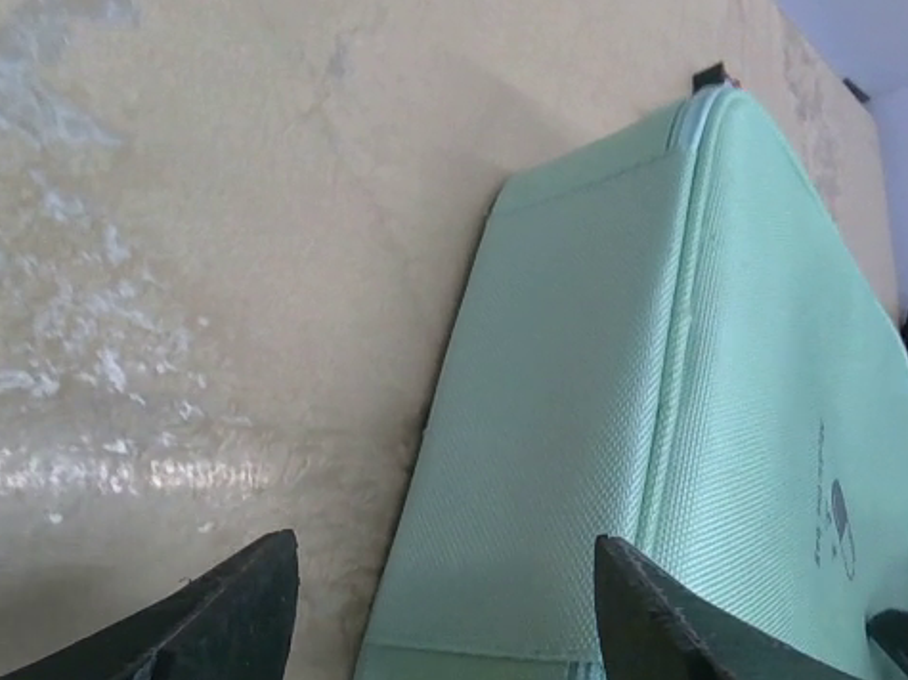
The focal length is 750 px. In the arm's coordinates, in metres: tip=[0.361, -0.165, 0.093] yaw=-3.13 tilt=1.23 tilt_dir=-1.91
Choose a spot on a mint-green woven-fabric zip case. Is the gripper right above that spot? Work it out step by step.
Mint-green woven-fabric zip case: pixel (677, 371)
Going straight down, the gripper lands at: (252, 569)
Error right in the image ≈ 0.064 m
Error up in the image ≈ 0.048 m
Image right, in the arm's axes = (cos(yaw), sin(yaw)) = (cos(-3.13), sin(-3.13)) = (-1.000, -0.012)
Image up, in the arm's axes = (-sin(yaw), cos(yaw)) = (0.012, -1.000)
Move = error right × image right + error up × image up = 0.064 × (-1.000, -0.012) + 0.048 × (0.012, -1.000) = (-0.063, -0.049) m
Target = tip + move = (0.361, -0.165) + (-0.063, -0.049) = (0.298, -0.214) m
Length of the move = √((-0.063)² + (-0.049)²) = 0.080 m
Lined up (within 0.02 m)? 0.080 ≥ 0.02, so no
